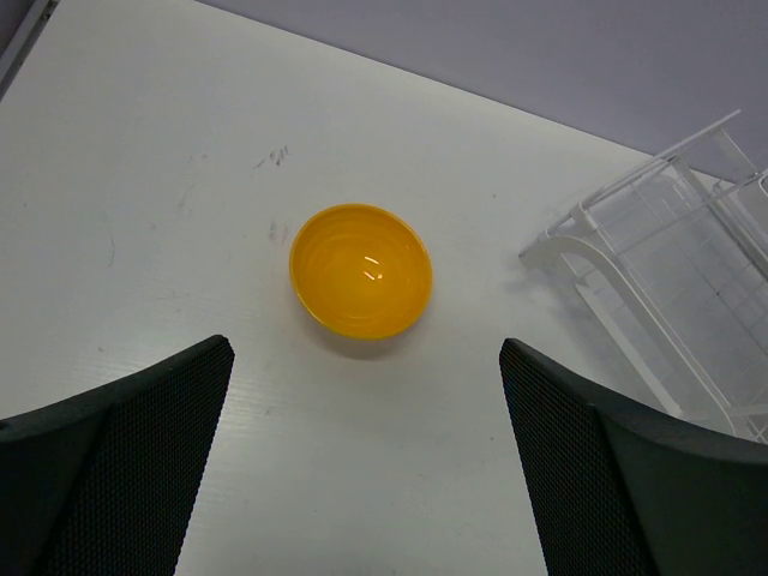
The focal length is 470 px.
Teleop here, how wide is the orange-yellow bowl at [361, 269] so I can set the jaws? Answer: It's about 4.9 in across.
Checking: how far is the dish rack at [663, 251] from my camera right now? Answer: About 22.7 in.
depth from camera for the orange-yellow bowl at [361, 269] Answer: Close to 17.0 in.
